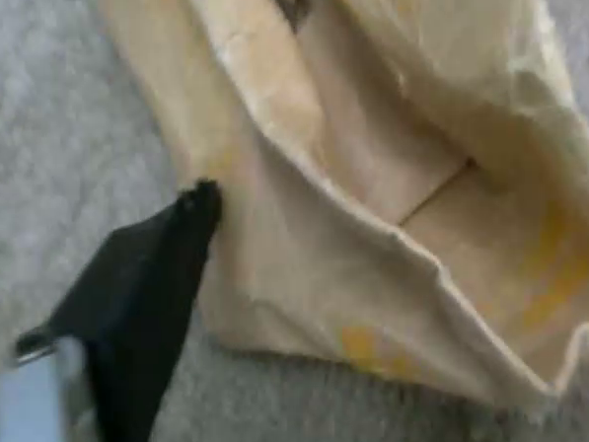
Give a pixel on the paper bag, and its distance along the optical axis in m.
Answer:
(350, 150), 0.129 m

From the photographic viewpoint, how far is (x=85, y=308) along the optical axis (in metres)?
0.083

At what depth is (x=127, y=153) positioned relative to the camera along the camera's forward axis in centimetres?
15.1

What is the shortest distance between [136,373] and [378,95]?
0.264ft

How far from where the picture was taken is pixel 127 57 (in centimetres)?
14.7

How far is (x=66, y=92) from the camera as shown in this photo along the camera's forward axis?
0.161 meters

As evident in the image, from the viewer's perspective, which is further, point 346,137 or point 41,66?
point 41,66

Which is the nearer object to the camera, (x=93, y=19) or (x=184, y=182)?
(x=184, y=182)

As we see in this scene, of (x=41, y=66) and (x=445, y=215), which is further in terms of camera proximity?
(x=41, y=66)

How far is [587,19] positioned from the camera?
15.2cm

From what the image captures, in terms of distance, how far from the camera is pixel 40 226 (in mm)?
147

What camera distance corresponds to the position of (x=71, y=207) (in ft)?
0.484

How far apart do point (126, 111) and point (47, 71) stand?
0.030 m

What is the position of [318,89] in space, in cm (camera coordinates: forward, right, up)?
(13.2, 0.7, 2.7)

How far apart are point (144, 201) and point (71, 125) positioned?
33 millimetres

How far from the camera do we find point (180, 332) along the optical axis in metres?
0.105

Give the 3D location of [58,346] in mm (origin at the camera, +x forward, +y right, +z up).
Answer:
(76, -34, -14)

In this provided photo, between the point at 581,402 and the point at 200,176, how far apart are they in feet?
0.355
